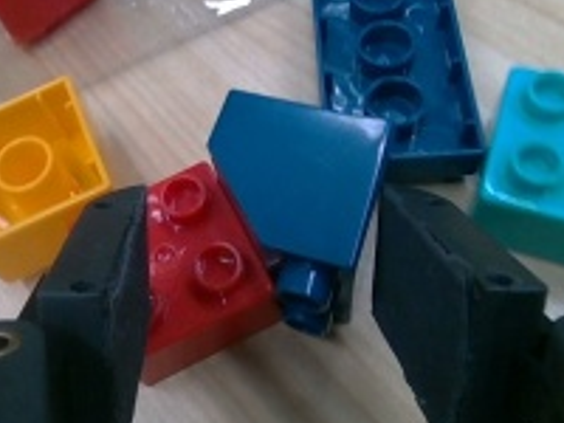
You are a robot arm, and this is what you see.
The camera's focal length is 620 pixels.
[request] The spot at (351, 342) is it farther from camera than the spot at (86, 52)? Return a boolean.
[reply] False
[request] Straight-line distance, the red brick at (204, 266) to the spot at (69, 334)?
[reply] 4.5 centimeters
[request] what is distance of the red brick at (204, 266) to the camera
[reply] 11.1 centimeters
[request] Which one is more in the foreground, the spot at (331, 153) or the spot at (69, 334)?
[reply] The spot at (69, 334)
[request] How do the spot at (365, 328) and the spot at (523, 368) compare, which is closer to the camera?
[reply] The spot at (523, 368)
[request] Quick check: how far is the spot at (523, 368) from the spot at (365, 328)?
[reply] 5.3 centimeters
